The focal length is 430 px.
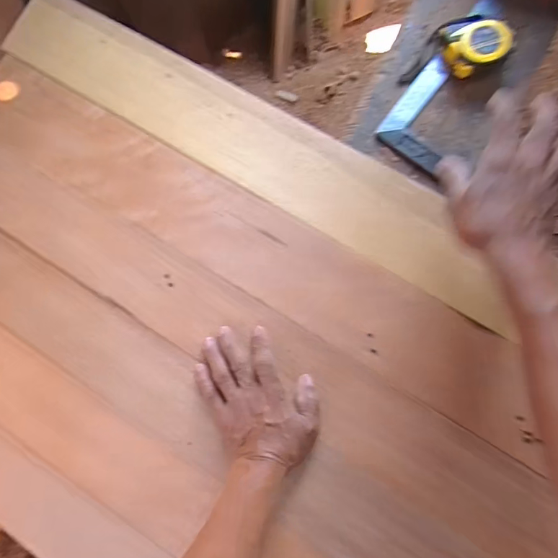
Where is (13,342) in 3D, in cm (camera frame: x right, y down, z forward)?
(-35.9, 8.5, 58.2)

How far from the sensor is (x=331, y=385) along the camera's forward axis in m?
0.52

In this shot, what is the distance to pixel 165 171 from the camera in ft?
1.89

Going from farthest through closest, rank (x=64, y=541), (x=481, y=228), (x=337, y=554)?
1. (x=64, y=541)
2. (x=337, y=554)
3. (x=481, y=228)

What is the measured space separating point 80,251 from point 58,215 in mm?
61

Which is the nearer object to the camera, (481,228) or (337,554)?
(481,228)

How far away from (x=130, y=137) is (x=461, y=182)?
424 mm

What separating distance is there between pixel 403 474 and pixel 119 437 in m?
0.35

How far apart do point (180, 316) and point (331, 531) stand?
0.31 m

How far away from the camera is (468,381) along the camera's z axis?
1.625 ft

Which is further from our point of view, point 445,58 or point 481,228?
point 445,58

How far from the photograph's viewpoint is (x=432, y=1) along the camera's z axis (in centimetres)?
55.6

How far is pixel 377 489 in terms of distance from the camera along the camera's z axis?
50.1cm

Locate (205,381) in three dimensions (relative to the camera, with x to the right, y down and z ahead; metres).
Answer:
(-0.091, 0.125, 0.530)

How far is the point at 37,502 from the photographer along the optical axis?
0.56m

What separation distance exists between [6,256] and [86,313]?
5.45 inches

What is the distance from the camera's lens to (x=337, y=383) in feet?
1.71

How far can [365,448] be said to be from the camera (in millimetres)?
508

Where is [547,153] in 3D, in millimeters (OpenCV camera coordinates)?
(244, -114, 393)

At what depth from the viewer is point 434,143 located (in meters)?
0.54

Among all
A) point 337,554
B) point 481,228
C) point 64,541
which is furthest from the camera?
point 64,541

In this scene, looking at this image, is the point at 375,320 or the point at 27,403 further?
the point at 27,403

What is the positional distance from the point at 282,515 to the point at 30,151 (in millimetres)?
581
